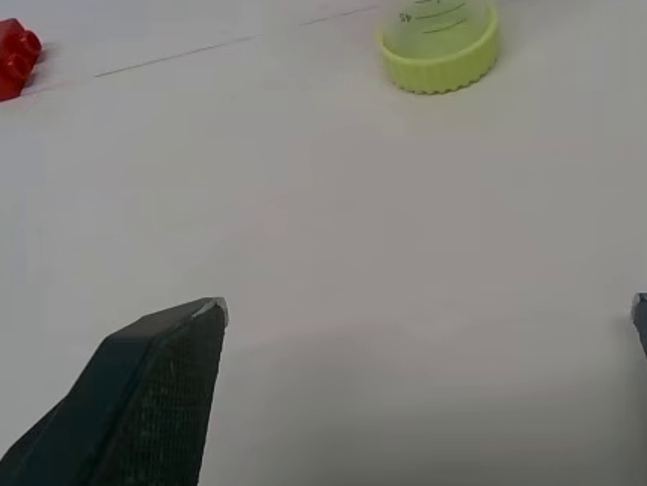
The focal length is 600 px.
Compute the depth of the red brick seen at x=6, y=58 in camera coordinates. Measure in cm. 25.3 cm
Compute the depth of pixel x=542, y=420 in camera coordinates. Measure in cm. 10.0 cm
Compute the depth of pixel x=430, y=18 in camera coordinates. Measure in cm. 16.9 cm
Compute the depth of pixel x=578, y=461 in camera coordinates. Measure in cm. 9.2 cm
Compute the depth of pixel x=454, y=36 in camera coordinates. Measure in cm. 17.0 cm
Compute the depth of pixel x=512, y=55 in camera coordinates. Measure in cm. 17.4 cm
